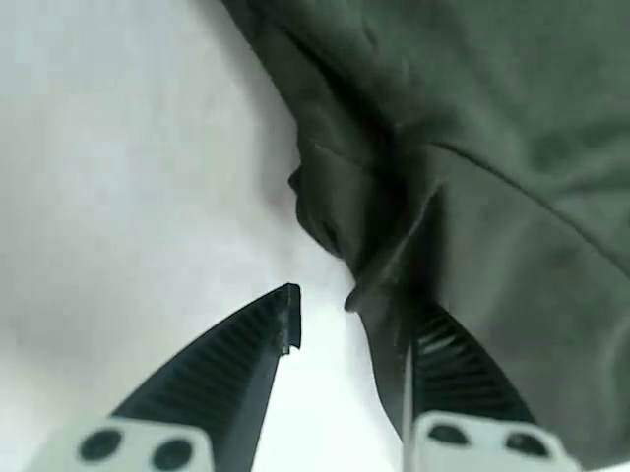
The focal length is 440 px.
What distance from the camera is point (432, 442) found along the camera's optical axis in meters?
0.07

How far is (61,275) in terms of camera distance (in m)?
0.14

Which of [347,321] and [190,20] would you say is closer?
[190,20]

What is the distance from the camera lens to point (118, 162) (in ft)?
0.42

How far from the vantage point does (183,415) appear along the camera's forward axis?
8.1 centimetres

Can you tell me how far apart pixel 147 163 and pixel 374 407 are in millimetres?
109

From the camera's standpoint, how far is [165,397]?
0.08 meters

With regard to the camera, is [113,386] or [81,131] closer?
[81,131]

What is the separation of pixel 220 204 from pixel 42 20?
0.216ft

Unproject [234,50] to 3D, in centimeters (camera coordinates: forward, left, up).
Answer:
(12.0, 2.4, 5.0)

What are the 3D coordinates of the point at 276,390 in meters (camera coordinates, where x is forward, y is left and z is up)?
(0.150, 0.016, -0.052)

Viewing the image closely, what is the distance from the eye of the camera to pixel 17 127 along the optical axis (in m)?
0.12

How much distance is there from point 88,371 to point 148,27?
0.351 ft

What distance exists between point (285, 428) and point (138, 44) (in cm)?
12.7

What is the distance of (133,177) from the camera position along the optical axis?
12.9cm

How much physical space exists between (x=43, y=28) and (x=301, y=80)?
0.226 feet

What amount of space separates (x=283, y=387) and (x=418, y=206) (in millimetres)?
76

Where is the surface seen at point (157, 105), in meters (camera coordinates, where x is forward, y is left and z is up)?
(0.123, 0.046, 0.036)

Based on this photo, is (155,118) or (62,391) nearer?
(155,118)

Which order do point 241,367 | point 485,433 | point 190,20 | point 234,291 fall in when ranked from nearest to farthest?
point 485,433
point 241,367
point 190,20
point 234,291

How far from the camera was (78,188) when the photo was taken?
5.07 inches

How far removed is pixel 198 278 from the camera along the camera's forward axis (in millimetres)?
138

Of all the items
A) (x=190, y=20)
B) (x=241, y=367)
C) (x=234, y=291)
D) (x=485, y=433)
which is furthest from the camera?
(x=234, y=291)
